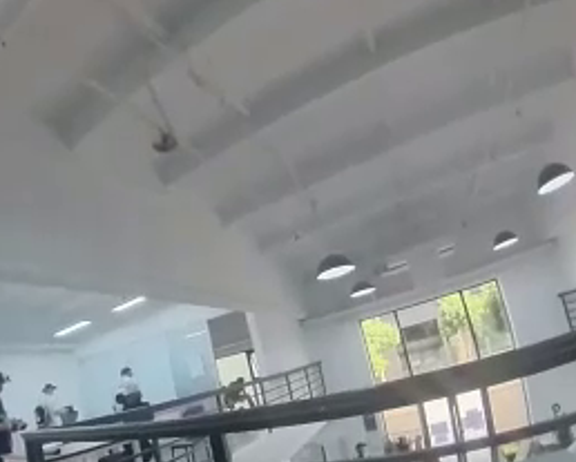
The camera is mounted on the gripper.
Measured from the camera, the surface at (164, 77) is 116.3 in away.
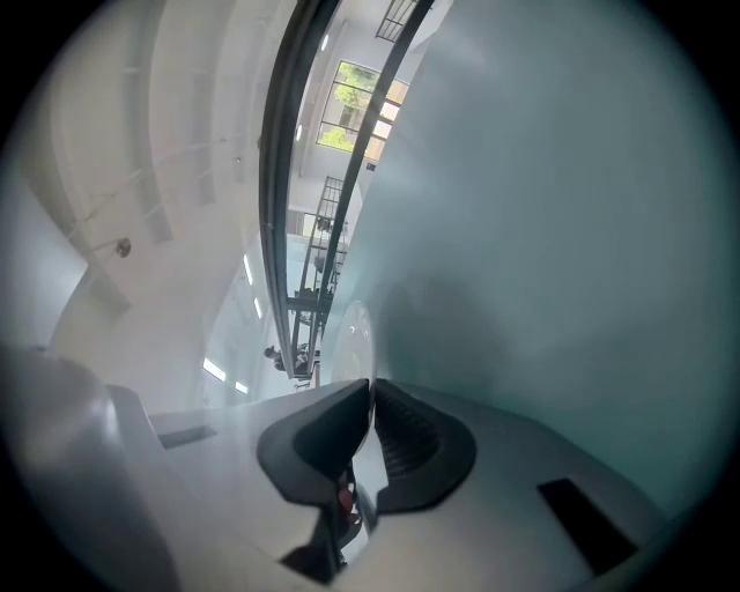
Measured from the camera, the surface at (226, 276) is 94.1 in away.
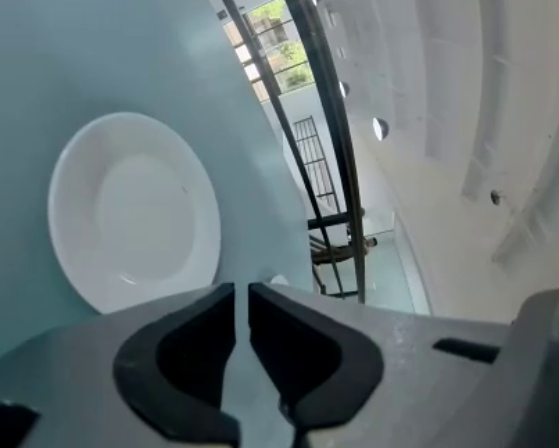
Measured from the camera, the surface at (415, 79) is 152.7 in away.
